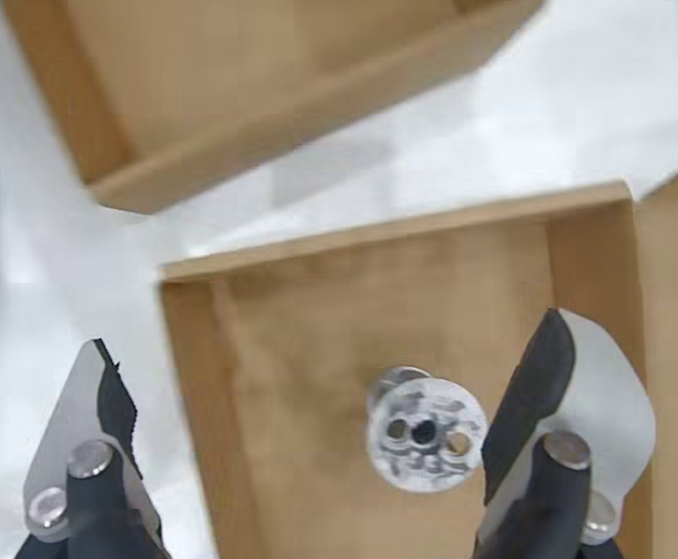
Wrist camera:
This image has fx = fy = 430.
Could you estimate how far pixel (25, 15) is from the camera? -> Around 18.1 cm
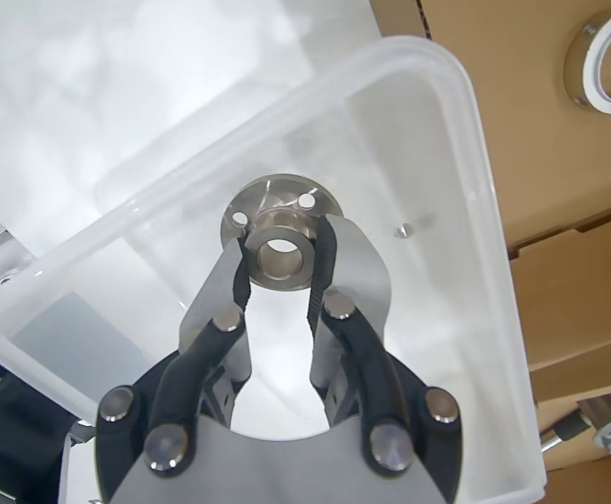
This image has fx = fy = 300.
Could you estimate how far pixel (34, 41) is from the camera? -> Around 13.7 cm
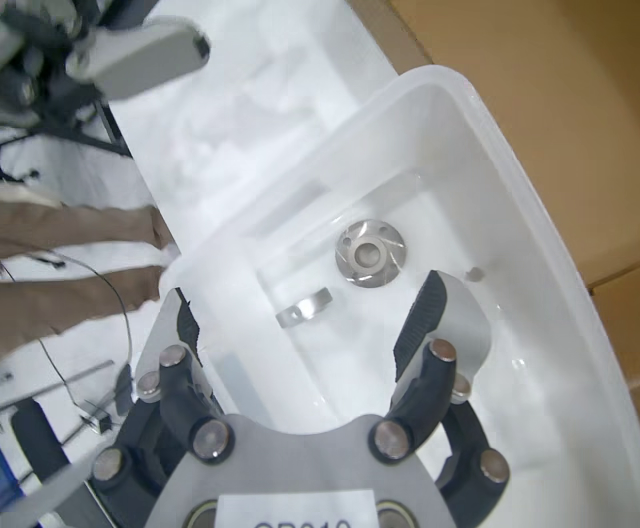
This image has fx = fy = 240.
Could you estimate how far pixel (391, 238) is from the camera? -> Around 20.2 cm
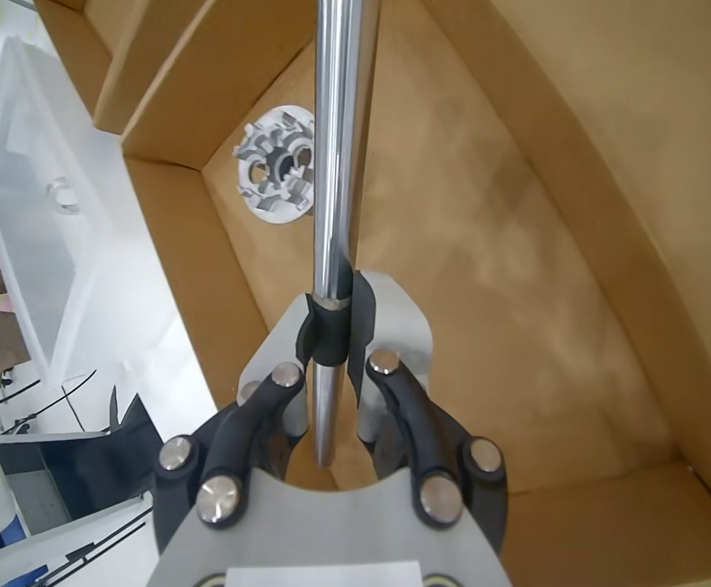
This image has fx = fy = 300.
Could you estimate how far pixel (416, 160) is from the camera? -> Around 16.4 cm
